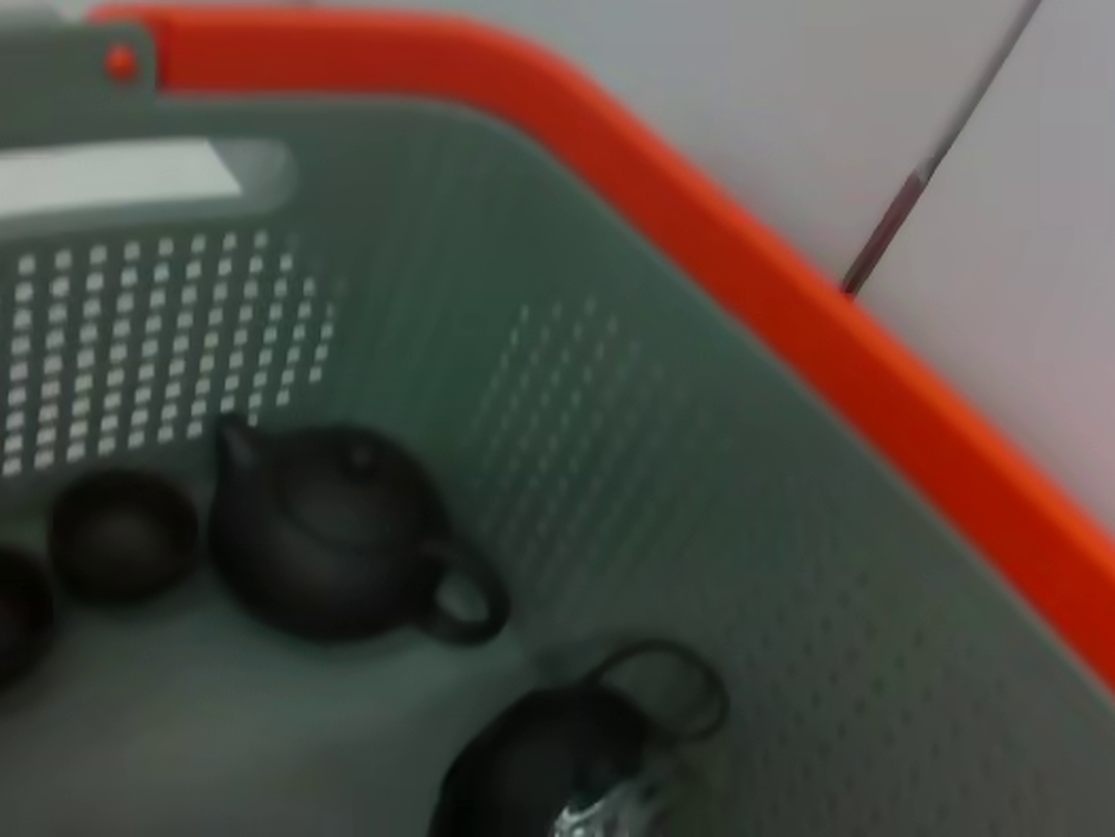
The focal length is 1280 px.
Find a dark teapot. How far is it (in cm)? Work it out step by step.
Location: (334, 544)
Edge pixels: (209, 521), (469, 546)
Span in pixels = sqrt((469 - 209)**2 + (546 - 521)**2) = 261 px
True span ~ 9.1 cm
Distance from the camera = focal length * true span / span in pixels = 1280 * 9.1 / 261 = 44.6 cm
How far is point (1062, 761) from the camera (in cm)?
30.6
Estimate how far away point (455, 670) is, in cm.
45.2
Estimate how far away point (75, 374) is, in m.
0.404
